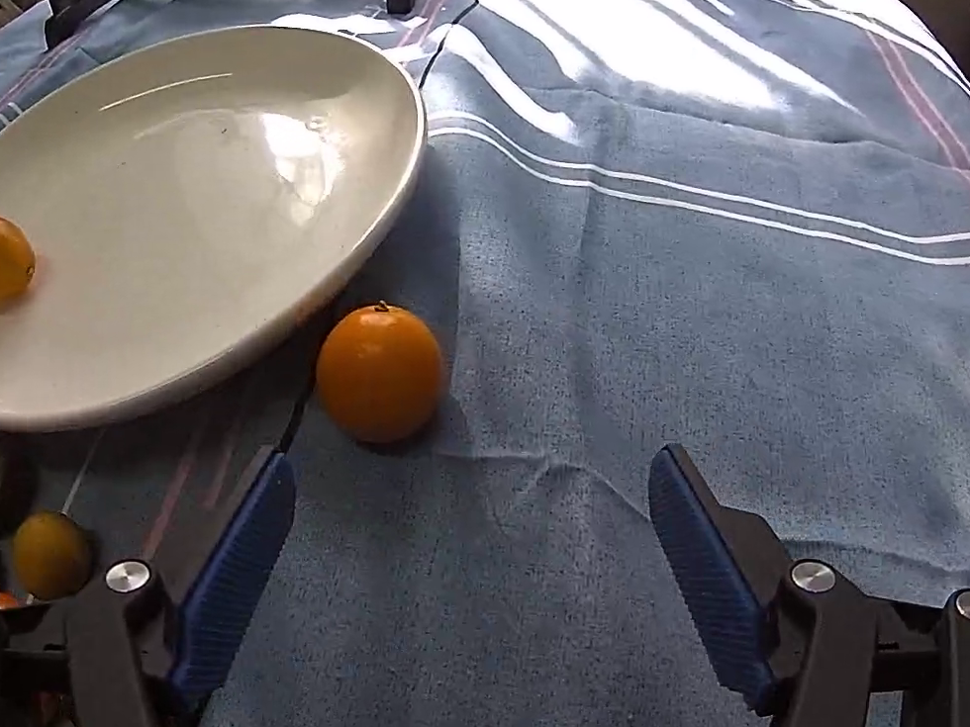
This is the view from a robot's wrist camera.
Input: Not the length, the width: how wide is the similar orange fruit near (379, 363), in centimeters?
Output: 3.7 centimeters
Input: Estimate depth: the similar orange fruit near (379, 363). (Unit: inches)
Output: 6.3 inches
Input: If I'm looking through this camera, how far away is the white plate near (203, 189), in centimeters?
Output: 25.5 centimeters
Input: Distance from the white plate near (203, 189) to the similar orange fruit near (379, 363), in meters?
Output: 0.153 meters
